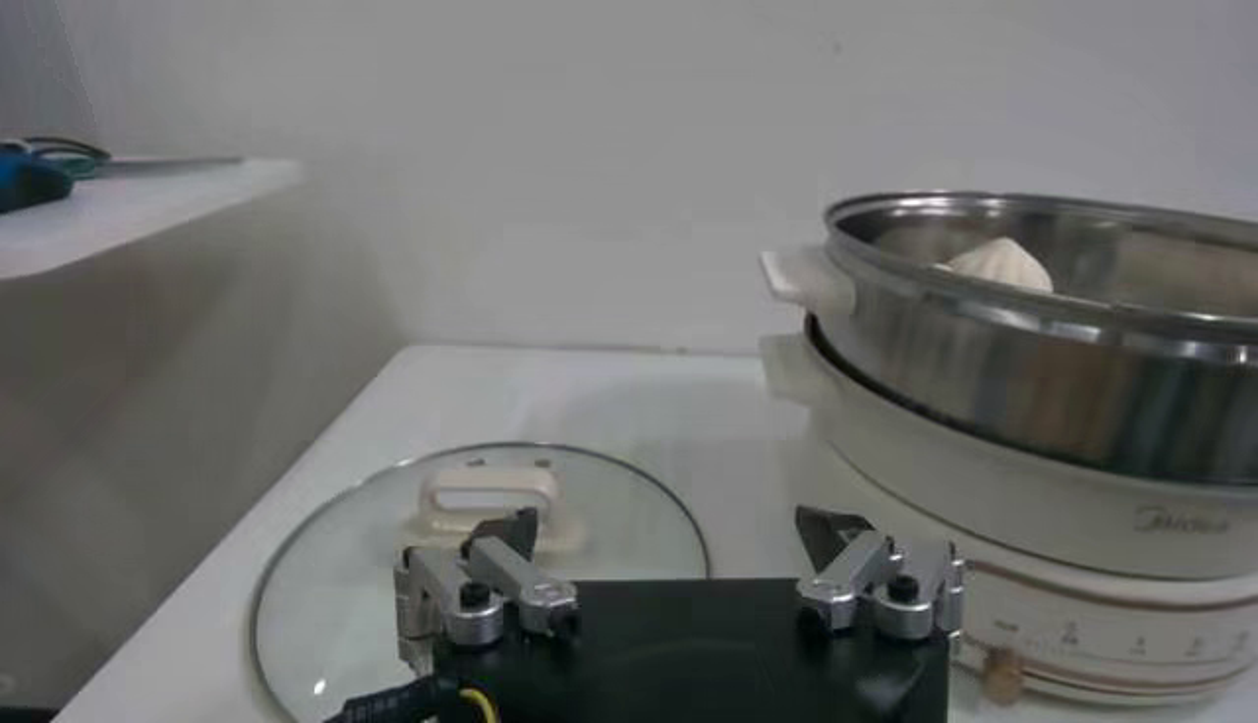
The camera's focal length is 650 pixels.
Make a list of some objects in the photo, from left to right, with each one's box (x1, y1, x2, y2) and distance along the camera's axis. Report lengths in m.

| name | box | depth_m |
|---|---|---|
| glass pot lid | [250, 442, 710, 723] | 0.370 |
| stainless steel steamer pot | [763, 193, 1258, 485] | 0.252 |
| white electric cooker | [763, 334, 1258, 705] | 0.300 |

